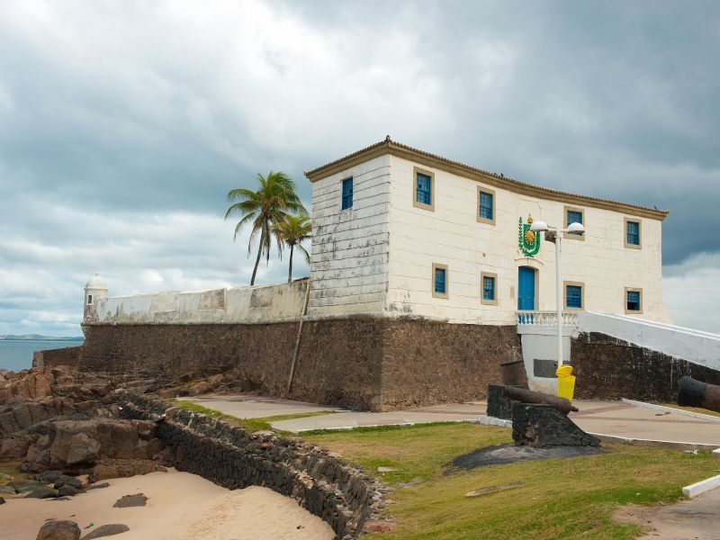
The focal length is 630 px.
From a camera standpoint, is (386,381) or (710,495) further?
(386,381)

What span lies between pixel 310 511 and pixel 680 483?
23.1ft

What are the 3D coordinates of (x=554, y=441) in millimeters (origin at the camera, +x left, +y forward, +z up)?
(-3229, 10484, -2842)

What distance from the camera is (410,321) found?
20.0 metres

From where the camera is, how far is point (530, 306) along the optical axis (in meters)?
24.5

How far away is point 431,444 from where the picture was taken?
12.5 meters

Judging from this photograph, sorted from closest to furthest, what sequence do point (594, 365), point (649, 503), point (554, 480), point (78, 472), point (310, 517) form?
point (649, 503) < point (554, 480) < point (310, 517) < point (78, 472) < point (594, 365)

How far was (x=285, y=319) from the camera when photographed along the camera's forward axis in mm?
24125

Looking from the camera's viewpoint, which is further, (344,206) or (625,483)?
(344,206)

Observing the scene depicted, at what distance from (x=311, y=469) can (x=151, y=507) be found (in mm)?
5363

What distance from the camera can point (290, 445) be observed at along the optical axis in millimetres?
13844

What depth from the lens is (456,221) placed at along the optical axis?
21906 millimetres

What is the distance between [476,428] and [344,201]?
1047 cm

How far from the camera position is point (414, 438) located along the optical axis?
525 inches

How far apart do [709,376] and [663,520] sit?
14977 millimetres

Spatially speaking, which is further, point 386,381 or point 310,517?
point 386,381

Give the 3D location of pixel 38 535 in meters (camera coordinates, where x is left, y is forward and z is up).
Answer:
(6.42, 12.62, -5.31)

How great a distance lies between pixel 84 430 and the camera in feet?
61.4

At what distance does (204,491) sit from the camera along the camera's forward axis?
16500 millimetres

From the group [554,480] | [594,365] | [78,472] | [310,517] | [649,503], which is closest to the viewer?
[649,503]

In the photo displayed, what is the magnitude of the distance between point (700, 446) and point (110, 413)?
20.8 metres

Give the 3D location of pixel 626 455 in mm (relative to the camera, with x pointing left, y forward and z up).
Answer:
(-4040, 9578, -2814)

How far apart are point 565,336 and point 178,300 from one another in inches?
756
